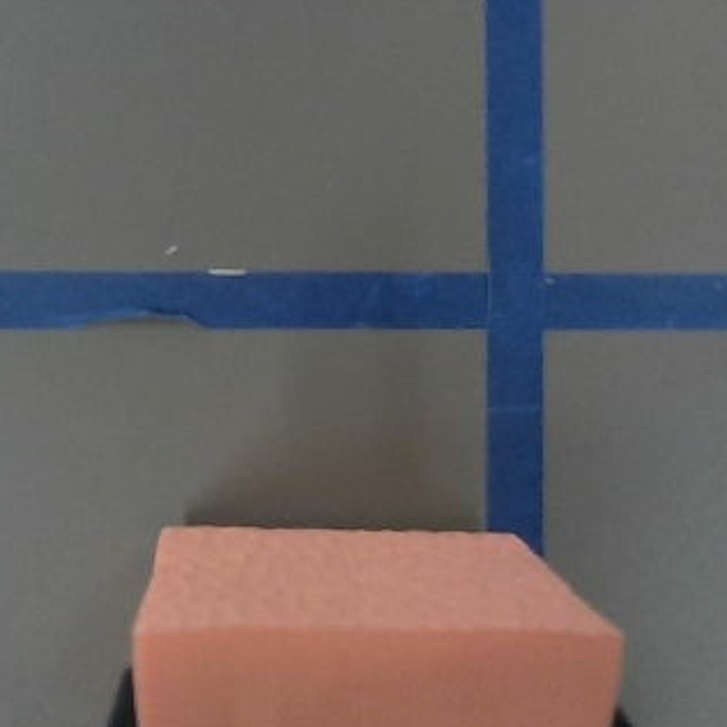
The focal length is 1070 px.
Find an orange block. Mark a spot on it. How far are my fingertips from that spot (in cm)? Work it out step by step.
Where the fingertips would meet: pixel (355, 721), depth ≈ 16.0 cm
Orange block: pixel (376, 707), depth ≈ 12.2 cm
Ahead = object depth - fingertip depth = 12.2 - 16.0 = -3.8 cm
Right of the fingertips ≈ -0.1 cm
Down from the fingertips ≈ -1.6 cm
Total distance = √(ahead² + right² + down²) = √((-3.8)² + (-0.1)² + (-1.6)²) = 4.1 cm
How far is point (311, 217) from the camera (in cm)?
18.2
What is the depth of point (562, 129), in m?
0.183
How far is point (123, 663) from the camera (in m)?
0.183
